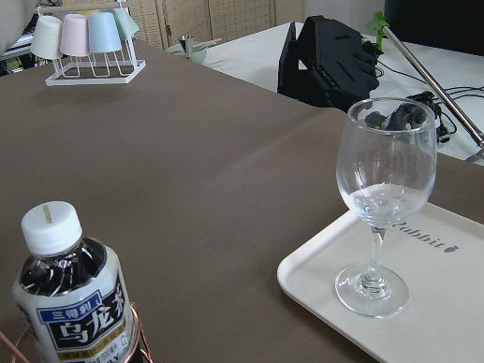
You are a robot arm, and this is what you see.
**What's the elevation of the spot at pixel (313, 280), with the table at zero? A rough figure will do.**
0 centimeters

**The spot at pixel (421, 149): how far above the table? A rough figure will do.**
18 centimeters

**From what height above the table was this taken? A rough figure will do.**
36 centimeters

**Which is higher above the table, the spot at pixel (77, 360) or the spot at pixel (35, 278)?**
the spot at pixel (35, 278)

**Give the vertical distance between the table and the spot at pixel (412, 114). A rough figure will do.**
19 centimeters

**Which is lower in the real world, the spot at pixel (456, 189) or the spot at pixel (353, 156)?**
the spot at pixel (456, 189)

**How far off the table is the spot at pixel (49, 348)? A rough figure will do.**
14 centimeters

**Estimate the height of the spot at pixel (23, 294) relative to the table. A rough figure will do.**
18 centimeters

